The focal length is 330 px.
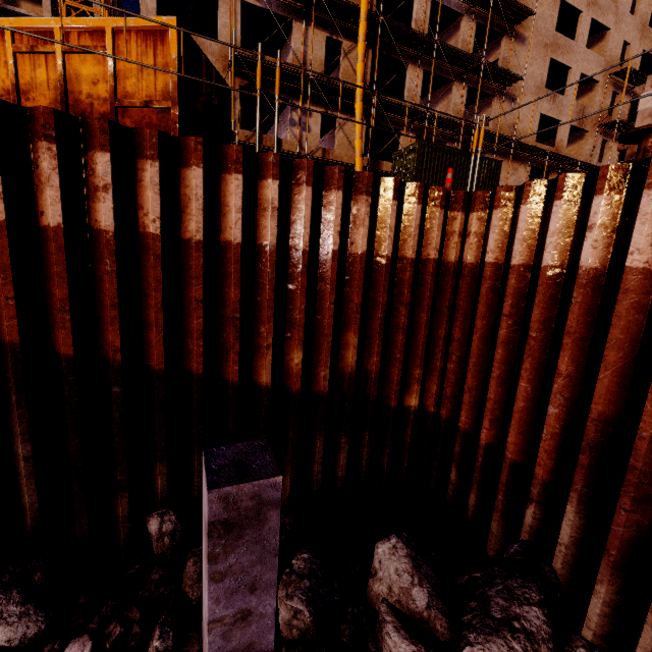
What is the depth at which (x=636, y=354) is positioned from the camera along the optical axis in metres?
3.89

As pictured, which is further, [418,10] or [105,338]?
[418,10]

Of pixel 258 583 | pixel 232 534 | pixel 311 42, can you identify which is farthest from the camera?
pixel 311 42

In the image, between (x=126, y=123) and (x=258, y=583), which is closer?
(x=258, y=583)

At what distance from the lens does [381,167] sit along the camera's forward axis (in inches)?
874

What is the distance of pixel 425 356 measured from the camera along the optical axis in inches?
253

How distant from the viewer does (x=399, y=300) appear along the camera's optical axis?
19.3 feet

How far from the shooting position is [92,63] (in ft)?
15.5

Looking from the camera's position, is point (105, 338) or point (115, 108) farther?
point (115, 108)

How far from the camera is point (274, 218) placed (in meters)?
4.65

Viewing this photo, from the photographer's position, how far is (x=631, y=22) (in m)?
28.7

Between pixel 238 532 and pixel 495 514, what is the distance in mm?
4829

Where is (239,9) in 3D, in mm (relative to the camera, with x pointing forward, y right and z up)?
(17188, -4539, 16677)

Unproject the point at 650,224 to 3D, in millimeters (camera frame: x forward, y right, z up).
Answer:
(3672, 3655, 1142)

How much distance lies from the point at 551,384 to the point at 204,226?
5.34 m

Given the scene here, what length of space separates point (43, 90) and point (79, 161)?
2.38 metres

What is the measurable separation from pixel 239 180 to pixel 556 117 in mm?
34725

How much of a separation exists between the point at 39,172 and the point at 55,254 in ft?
2.92

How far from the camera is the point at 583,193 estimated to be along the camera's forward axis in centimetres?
439

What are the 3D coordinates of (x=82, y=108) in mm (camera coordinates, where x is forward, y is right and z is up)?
(4859, -3637, 3242)

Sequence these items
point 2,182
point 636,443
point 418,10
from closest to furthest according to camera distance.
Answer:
point 2,182 < point 636,443 < point 418,10

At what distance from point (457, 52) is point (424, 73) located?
300cm

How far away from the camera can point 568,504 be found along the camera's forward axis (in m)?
4.47
